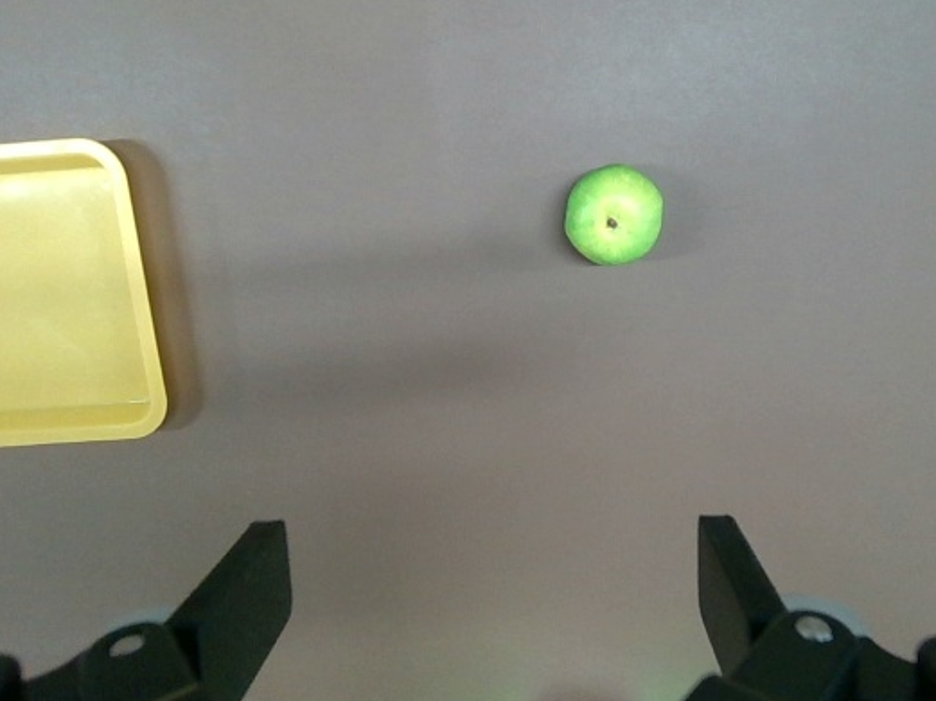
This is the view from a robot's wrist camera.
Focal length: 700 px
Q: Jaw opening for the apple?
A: 3 in
